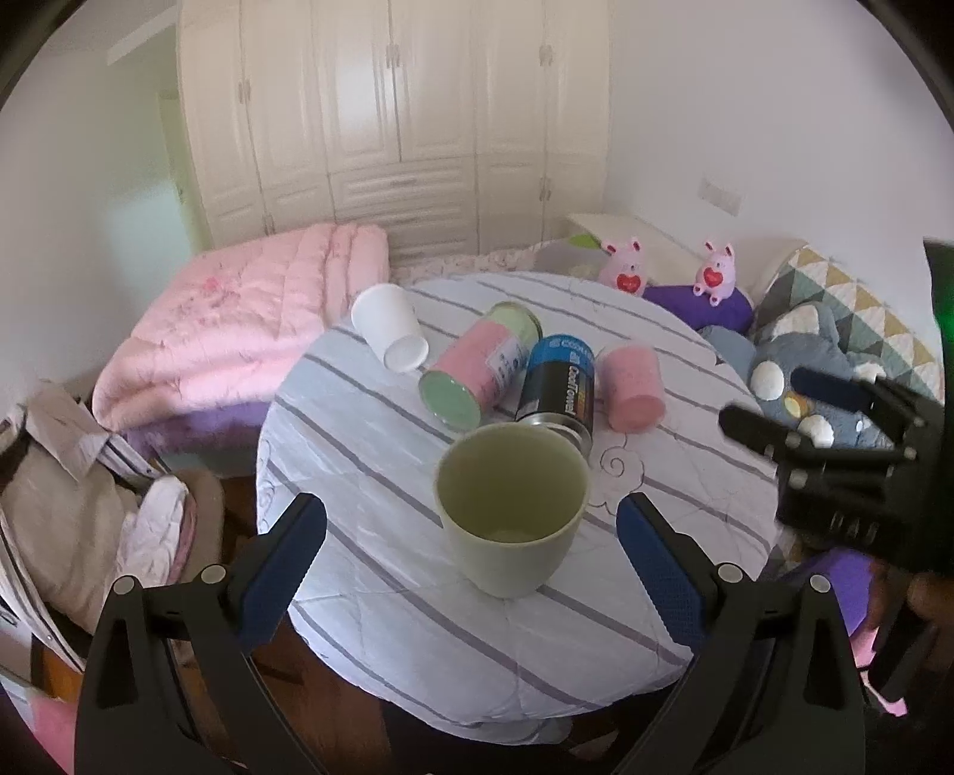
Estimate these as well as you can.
Swinging the camera left or right would put the small pink cup at (631, 378) farther from the centre of view. Which is it?
Left.
From the viewpoint of someone looking back toward the camera, is the white paper cup at (382, 313) right of the small pink cup at (631, 378)?
Yes.
If this photo were flipped top-to-bottom, would the blue can at (558, 396) appear to the right or left of the white paper cup at (382, 313)?
Right.
